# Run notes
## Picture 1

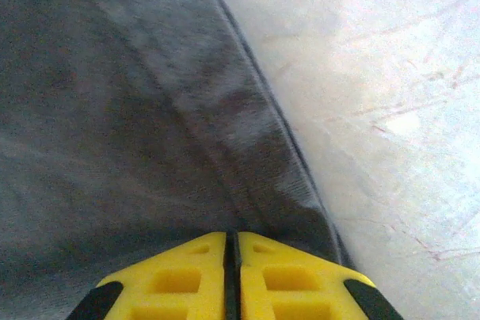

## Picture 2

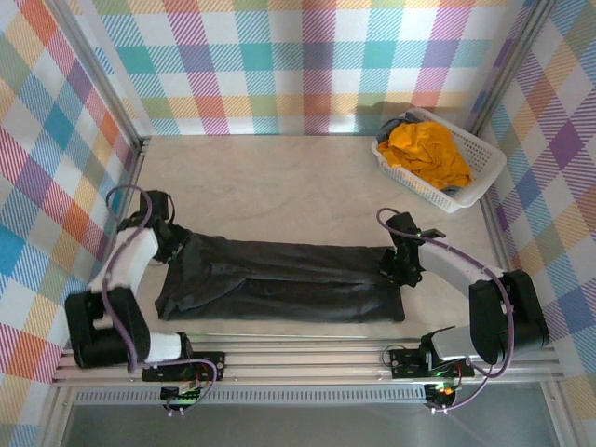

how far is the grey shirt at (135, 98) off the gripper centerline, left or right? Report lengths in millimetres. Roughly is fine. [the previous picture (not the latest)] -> left 26
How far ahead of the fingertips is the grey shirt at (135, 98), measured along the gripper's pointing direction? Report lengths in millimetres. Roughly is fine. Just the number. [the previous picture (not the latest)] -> 11
